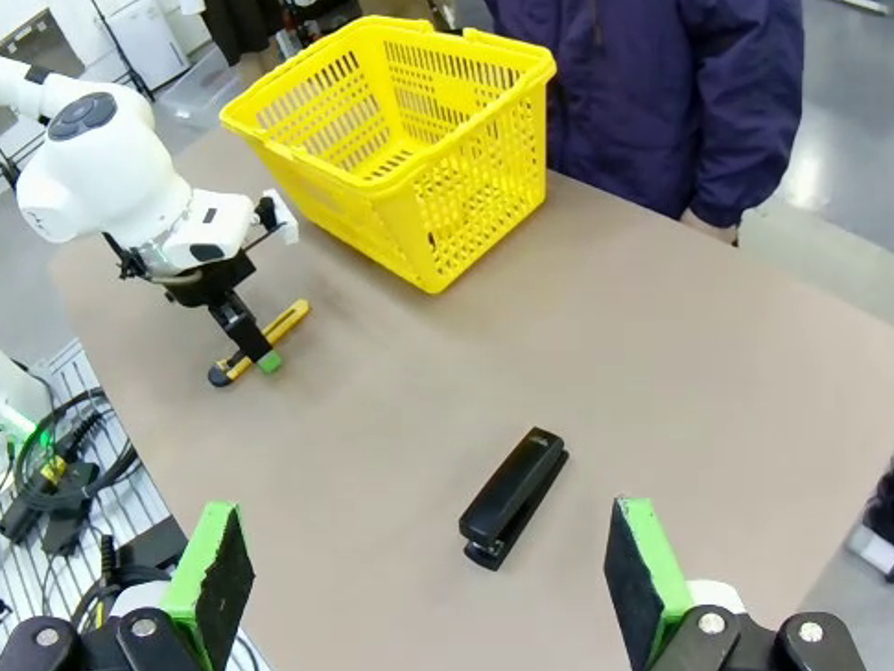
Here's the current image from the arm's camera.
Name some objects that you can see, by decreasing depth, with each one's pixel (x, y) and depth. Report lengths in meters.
- yellow plastic basket: [417, 148], 0.931 m
- black stapler: [505, 504], 0.498 m

